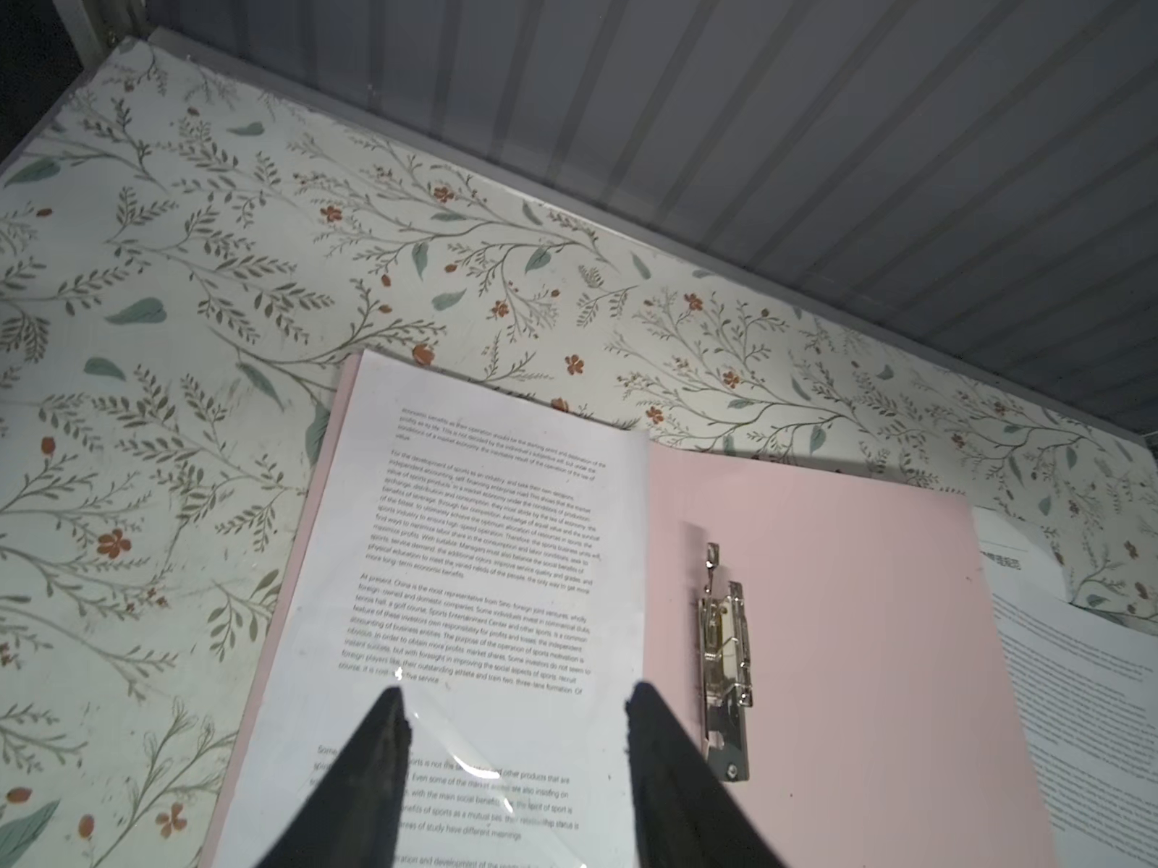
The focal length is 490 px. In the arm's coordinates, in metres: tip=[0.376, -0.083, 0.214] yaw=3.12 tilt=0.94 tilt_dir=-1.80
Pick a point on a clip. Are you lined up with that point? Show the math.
Clip: at (725, 658)
Where the gripper would land if lowered straight down: (412, 695)
Offset right in the picture ≈ 0.197 m
Offset up in the picture ≈ 0.017 m
Picture right, in the arm's axes = (cos(yaw), sin(yaw)) = (cos(3.12), sin(3.12)) = (-1.000, 0.022)
Picture up, in the arm's axes = (-sin(yaw), cos(yaw)) = (-0.022, -1.000)
Move = offset right × picture right + offset up × picture up = 0.197 × (-1.000, 0.022) + 0.017 × (-0.022, -1.000) = (-0.197, -0.013) m
New position = tip + move = (0.376, -0.083) + (-0.197, -0.013) = (0.179, -0.096) m
Length of the move = √((-0.197)² + (-0.013)²) = 0.197 m
Lined up (within 0.02 m)? 0.197 ≥ 0.02, so no
